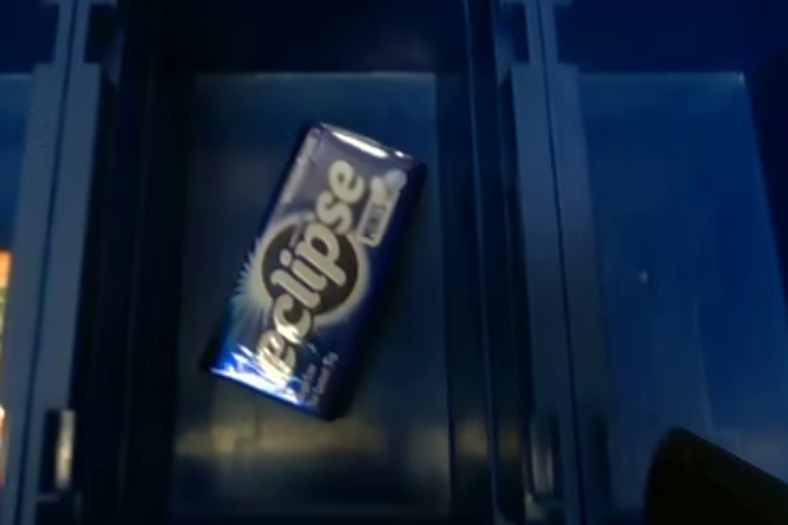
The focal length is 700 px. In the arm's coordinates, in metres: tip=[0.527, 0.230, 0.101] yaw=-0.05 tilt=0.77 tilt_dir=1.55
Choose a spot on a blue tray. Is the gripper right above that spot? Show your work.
Blue tray: at (680, 69)
Spot straight below the gripper: (334, 422)
Error right in the picture ≈ 0.110 m
Error up in the picture ≈ 0.112 m
Picture right, in the arm's axes = (cos(yaw), sin(yaw)) = (cos(-0.05), sin(-0.05)) = (0.999, -0.050)
Picture up, in the arm's axes = (-sin(yaw), cos(yaw)) = (0.050, 0.999)
Move = error right × picture right + error up × picture up = 0.110 × (0.999, -0.050) + 0.112 × (0.050, 0.999) = (0.115, 0.106) m
New position = tip + move = (0.527, 0.230) + (0.115, 0.106) = (0.642, 0.336) m
Distance to move = √(0.115² + 0.106²) = 0.156 m
Lined up (within 0.02 m)? 0.156 ≥ 0.02, so no
